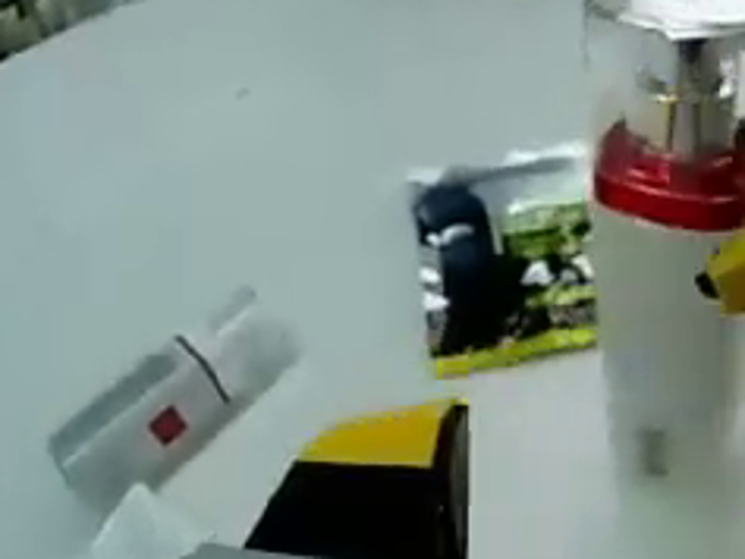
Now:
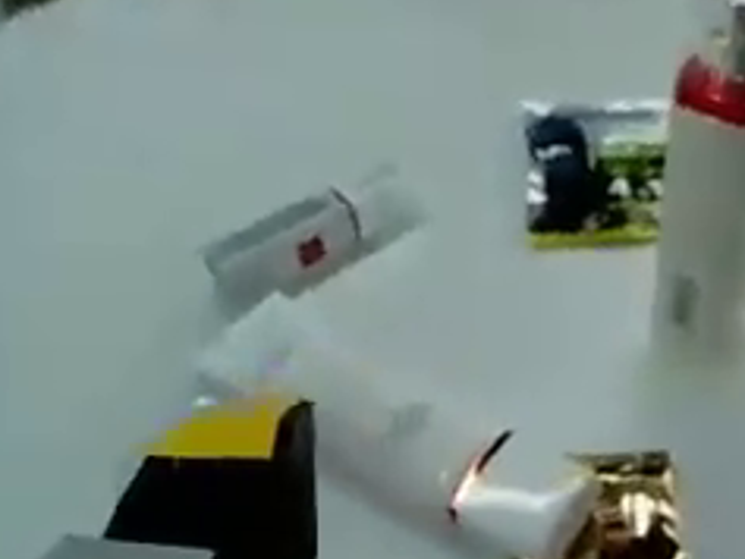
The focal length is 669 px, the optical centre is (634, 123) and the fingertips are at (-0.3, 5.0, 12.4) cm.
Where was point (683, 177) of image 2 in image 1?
[626, 272]
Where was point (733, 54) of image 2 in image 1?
[683, 116]
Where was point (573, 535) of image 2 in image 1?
out of view
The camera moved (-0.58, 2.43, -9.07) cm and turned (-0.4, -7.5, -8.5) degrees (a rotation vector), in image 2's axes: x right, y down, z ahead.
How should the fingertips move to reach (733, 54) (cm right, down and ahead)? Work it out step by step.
Same point in image 1: (683, 116)
Lens distortion: small
With the camera's turn undone = (683, 116) rotated by (0.4, 7.5, 8.5) degrees = (773, 125)
Shift in y = 125 - 54 = 71 px
Pixels from centre = 125 - 123 = 2 px
Depth = (focal length × move down - pixels from centre × move ahead) / shift = (669 × 2.43 - 2 × (-9.07)) / 71 = (1625.67 - (-18.14)) / 71 = 1643.81 / 71 = 23.2 cm
Right of the camera = (x - centre x) × depth / focal length = (733 - 634) × 23.2 / 669 = 3.4 cm
Down from the camera = (y - centre y) × depth / focal length = (54 - 123) × 23.2 / 669 = -2.4 cm
Offset = (right, down, depth) - fingertips = (3.4, -2.4, 23.2) - (-0.3, 5.0, 12.4) = (3.7, -7.4, 10.8) cm
Between the fingers? no
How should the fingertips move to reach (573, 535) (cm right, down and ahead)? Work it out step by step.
Same point in image 1: out of view, so can't triangulate
Depth ≈ 19.1 cm
Right of the camera ≈ -2.0 cm
Down from the camera ≈ 13.7 cm
Offset = (right, down, depth) - fingertips = (-2.0, 13.7, 19.1) - (-0.3, 5.0, 12.4) = (-1.7, 8.7, 6.7) cm
Between the fingers? no
